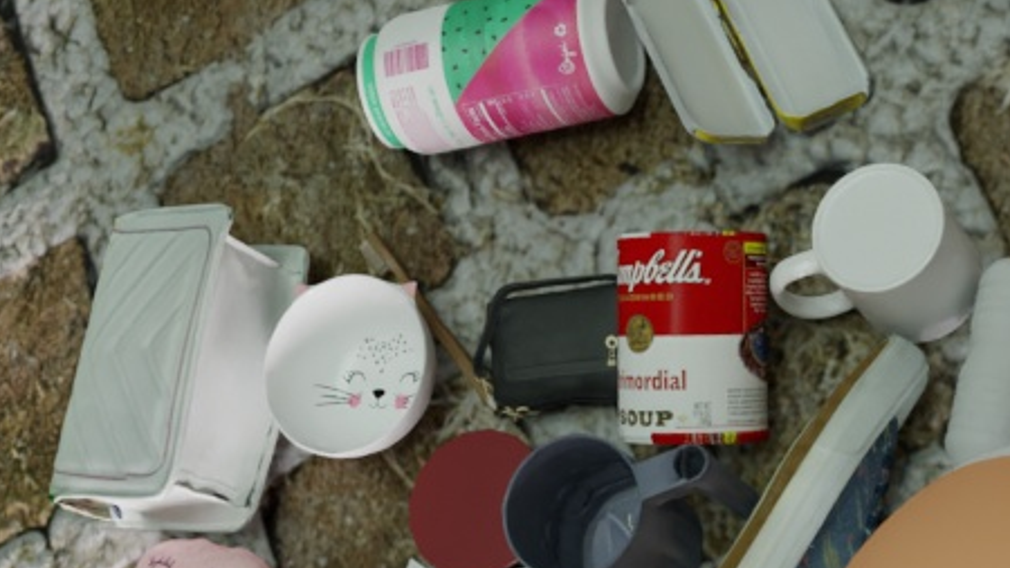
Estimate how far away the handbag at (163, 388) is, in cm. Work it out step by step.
Edge pixels: (219, 203), (144, 529)
Physical size ≈ 21.5 cm
Size in pixels = √((219 − 144)² + (529 − 203)²) = 335 px
Focal length ≈ 2060 px
Distance from the camera = focal length × physical size ÷ size in pixels = 2060 × 21.5 ÷ 335 = 132.2 cm
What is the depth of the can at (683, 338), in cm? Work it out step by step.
Edge pixels: (692, 231), (692, 444)
Physical size ≈ 12.1 cm
Size in pixels = 444 − 231 = 213 px
Distance from the camera = focal length × physical size ÷ size in pixels = 2060 × 12.1 ÷ 213 = 117.0 cm
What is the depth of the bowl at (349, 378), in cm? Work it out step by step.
Edge pixels: (349, 274), (349, 460)
Physical size ≈ 11.6 cm
Size in pixels = 460 − 274 = 186 px
Distance from the camera = focal length × physical size ÷ size in pixels = 2060 × 11.6 ÷ 186 = 128.5 cm
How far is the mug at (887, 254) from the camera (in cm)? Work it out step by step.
Edge pixels: (770, 272), (980, 272)
Physical size ≈ 11.7 cm
Size in pixels = 980 − 770 = 210 px
Distance from the camera = focal length × physical size ÷ size in pixels = 2060 × 11.7 ÷ 210 = 114.8 cm
